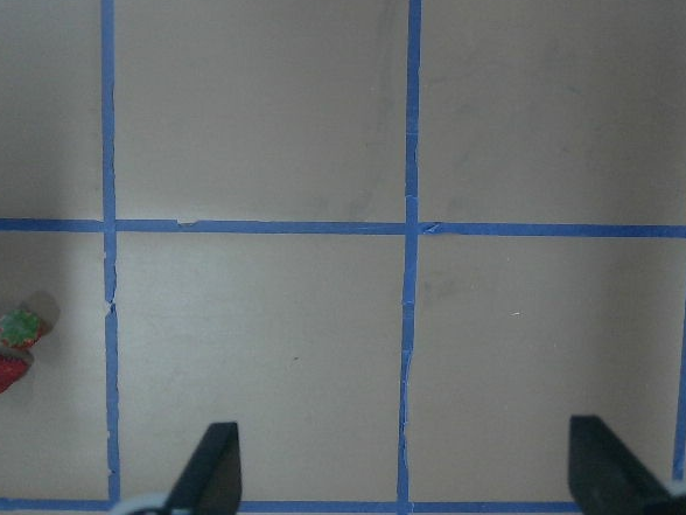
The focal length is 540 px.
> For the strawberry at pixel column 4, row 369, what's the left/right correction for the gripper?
left by 29.4 centimeters
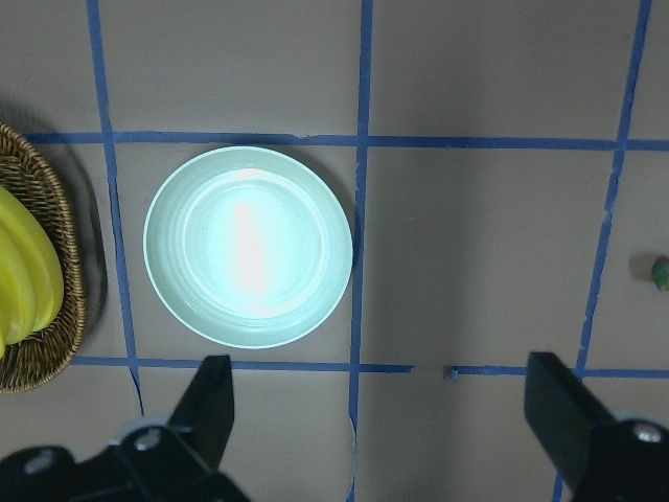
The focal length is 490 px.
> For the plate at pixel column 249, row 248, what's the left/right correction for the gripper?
left by 11.0 centimeters
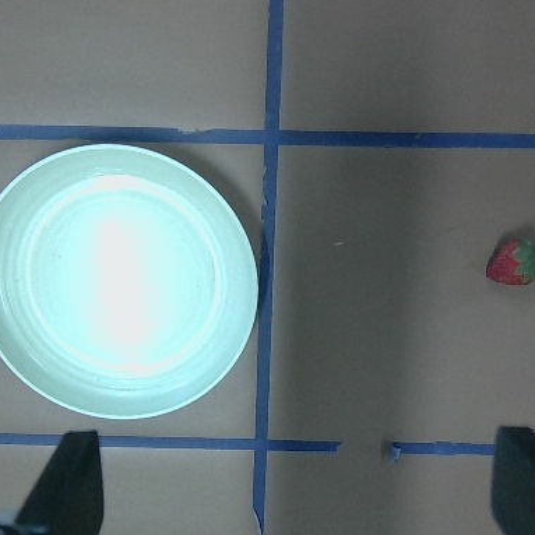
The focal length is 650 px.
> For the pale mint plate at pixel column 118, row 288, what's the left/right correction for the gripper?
left by 11.3 centimeters
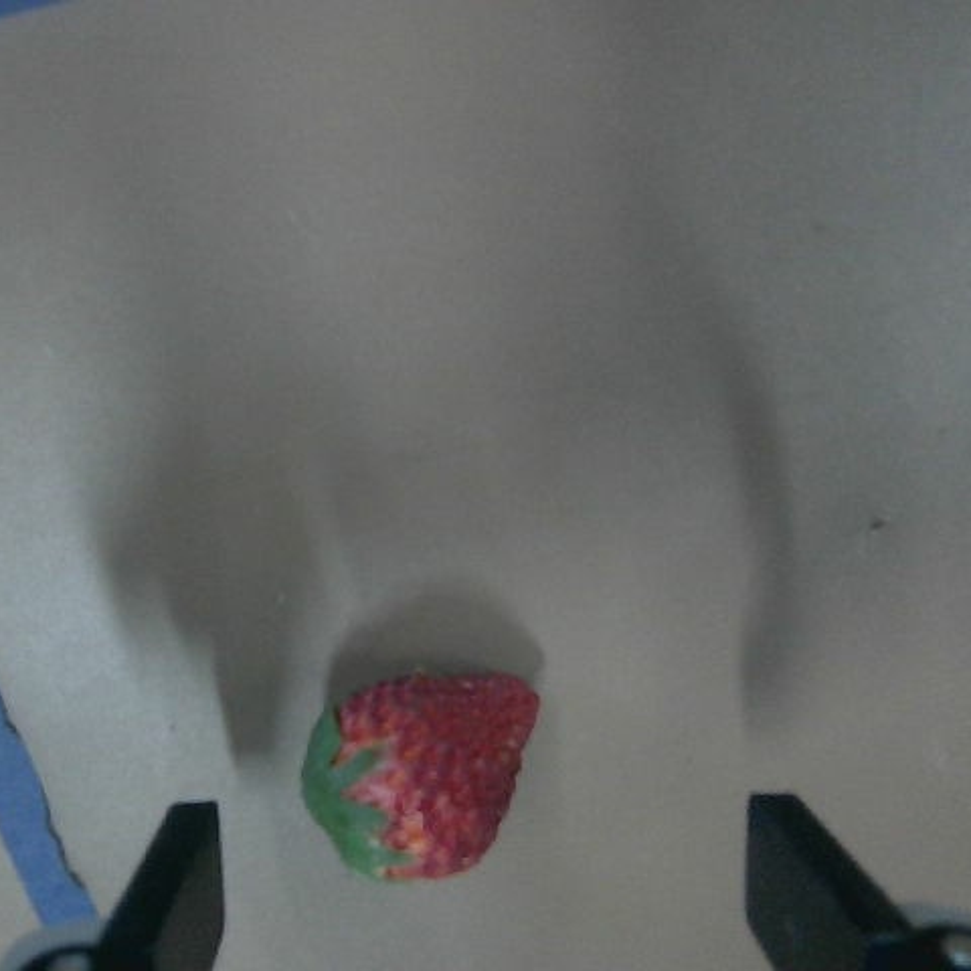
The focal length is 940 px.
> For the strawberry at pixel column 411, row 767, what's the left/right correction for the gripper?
left by 1.1 centimeters
